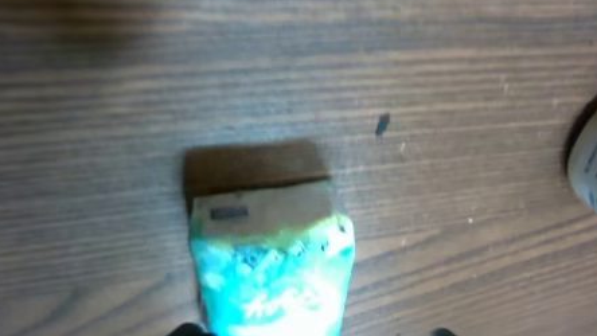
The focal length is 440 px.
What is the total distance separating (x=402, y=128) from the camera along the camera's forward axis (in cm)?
15.9

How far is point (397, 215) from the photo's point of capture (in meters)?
0.181

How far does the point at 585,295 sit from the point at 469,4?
0.212 meters

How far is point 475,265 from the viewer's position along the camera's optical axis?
0.698ft

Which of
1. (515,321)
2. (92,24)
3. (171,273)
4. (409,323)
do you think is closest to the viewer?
(92,24)

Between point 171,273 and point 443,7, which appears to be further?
point 171,273

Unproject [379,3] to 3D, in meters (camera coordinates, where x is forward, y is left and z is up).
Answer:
(0.132, -0.025, 0.049)

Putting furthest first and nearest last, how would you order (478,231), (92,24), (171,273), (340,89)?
(478,231), (171,273), (340,89), (92,24)

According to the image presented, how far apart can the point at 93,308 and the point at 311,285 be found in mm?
89

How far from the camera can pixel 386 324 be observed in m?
0.222

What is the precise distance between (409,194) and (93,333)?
0.141 metres

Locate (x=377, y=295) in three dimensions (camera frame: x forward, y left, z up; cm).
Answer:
(20.6, -3.8, -6.1)

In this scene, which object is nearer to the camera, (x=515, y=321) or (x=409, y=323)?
(x=409, y=323)

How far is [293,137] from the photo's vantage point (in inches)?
5.91

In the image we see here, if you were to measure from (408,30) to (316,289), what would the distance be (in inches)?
3.52

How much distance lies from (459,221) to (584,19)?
0.091m

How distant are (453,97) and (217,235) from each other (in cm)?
9.6

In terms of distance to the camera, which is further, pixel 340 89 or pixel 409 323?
pixel 409 323

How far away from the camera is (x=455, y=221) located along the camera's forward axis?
0.629 ft

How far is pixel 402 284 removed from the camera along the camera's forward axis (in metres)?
0.207

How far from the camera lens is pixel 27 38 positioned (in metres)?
0.116

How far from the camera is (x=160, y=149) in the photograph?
14.1 centimetres

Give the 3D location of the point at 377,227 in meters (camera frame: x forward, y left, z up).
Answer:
(0.182, -0.033, -0.025)
